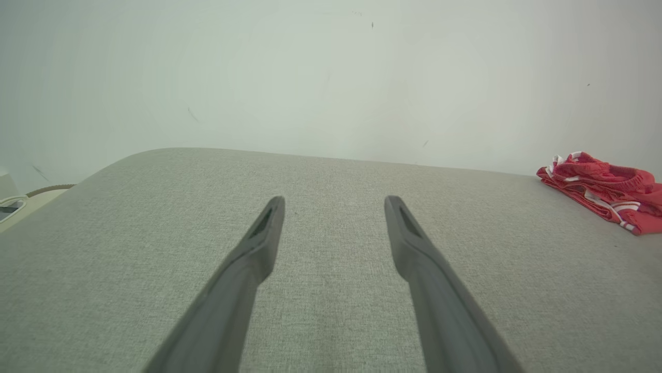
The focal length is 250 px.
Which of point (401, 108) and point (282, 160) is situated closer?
point (282, 160)

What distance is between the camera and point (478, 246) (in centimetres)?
26.2

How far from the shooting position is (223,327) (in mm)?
58

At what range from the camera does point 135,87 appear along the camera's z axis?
1.769 feet

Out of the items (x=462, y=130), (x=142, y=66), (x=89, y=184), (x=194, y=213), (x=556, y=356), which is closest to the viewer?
(x=556, y=356)

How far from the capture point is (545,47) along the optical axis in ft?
1.755

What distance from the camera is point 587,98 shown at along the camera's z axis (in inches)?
23.02

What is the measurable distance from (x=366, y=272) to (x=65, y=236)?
0.952 ft

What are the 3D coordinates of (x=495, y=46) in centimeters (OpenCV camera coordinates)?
(36.5, -28.6, 53.2)

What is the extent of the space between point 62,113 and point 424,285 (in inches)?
32.22

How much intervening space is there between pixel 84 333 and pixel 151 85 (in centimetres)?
53.3

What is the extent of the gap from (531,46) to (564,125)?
22.9cm

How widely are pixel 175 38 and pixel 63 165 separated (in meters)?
0.438

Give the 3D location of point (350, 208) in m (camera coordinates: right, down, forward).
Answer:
(0.027, 0.035, 0.298)

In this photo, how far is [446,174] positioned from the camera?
17.50 inches

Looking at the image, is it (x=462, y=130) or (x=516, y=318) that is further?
(x=462, y=130)

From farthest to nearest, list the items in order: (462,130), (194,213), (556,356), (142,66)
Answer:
(462,130) → (142,66) → (194,213) → (556,356)

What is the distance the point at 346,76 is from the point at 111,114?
21.20 inches

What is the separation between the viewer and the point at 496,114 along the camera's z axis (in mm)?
595

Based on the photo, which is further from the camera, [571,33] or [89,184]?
[571,33]

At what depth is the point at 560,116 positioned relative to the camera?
1.974 ft

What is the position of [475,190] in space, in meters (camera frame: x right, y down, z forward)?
(0.224, 0.018, 0.380)

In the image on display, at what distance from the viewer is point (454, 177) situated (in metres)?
0.432
